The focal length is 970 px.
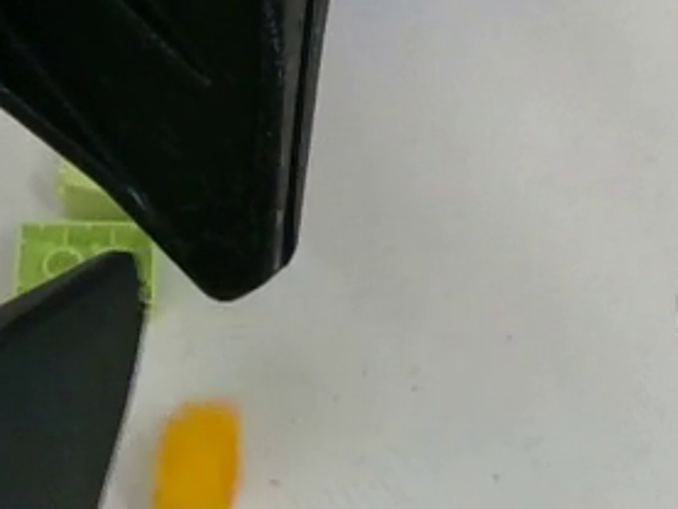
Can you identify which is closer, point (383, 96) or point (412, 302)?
point (412, 302)

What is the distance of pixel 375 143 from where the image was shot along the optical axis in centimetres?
42.4

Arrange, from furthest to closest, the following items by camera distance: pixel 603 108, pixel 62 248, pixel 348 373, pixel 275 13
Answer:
pixel 603 108, pixel 348 373, pixel 62 248, pixel 275 13

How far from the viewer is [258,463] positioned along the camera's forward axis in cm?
36.1

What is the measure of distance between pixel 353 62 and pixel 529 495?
0.20 m

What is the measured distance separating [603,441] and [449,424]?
65 millimetres

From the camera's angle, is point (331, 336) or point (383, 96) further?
point (383, 96)

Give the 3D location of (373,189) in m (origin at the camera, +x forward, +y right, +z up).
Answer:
(0.415, 0.015, 0.028)

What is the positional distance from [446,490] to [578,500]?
0.05 metres

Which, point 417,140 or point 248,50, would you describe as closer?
point 248,50

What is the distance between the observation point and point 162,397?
0.36 m

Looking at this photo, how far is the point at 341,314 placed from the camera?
390 millimetres

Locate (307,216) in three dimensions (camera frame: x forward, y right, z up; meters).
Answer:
(0.403, -0.012, 0.016)

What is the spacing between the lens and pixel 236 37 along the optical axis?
0.444 ft

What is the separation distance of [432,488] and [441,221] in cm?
11.1

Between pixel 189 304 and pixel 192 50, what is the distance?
9.81 inches

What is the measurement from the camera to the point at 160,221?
153mm

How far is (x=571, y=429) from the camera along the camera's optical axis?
0.39 m

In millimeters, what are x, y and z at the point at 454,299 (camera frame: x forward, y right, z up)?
(402, 48, -18)

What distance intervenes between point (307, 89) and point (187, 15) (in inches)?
0.87

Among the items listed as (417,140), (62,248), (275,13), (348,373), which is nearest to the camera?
(275,13)

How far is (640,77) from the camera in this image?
1.545 ft

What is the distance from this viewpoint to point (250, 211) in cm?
14.9
